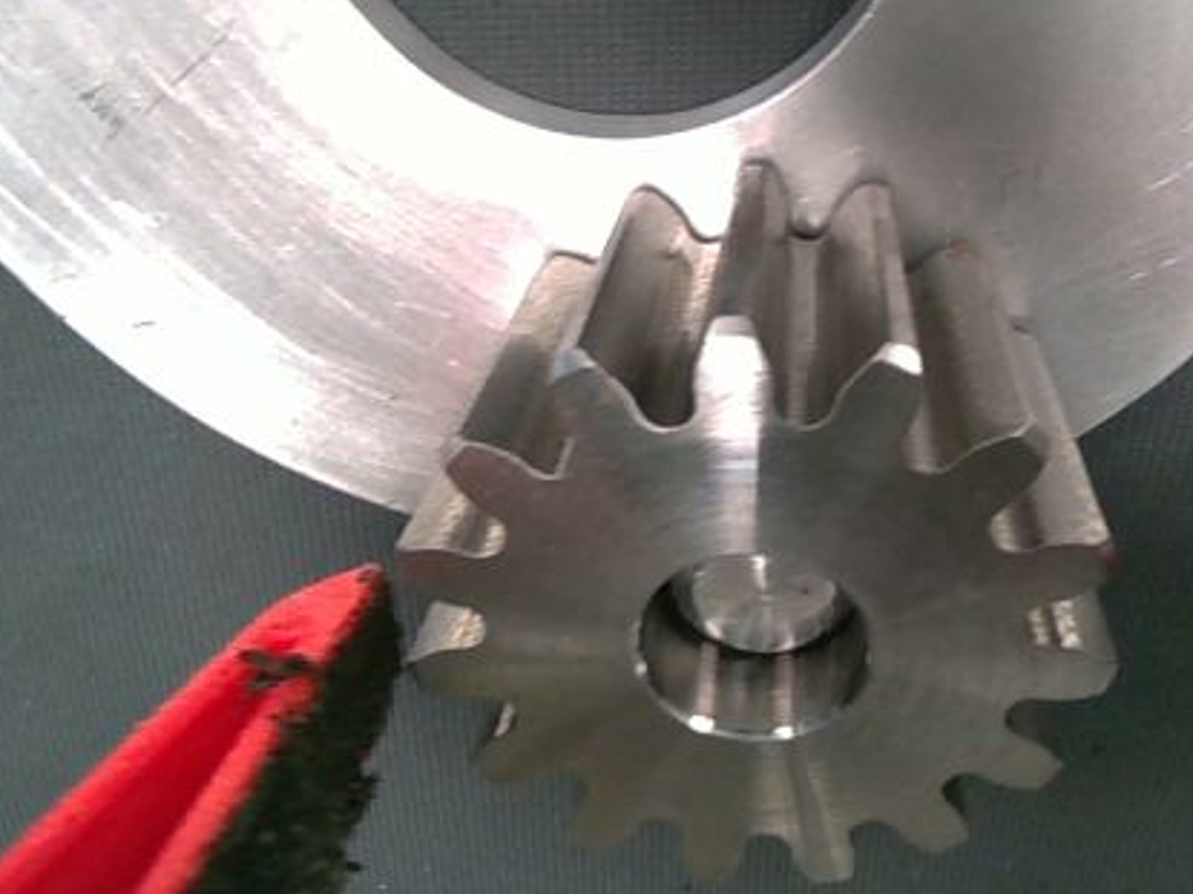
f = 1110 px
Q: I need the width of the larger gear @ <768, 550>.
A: I'd estimate 5.0 cm.
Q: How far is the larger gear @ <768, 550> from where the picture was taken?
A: 7.6 cm.
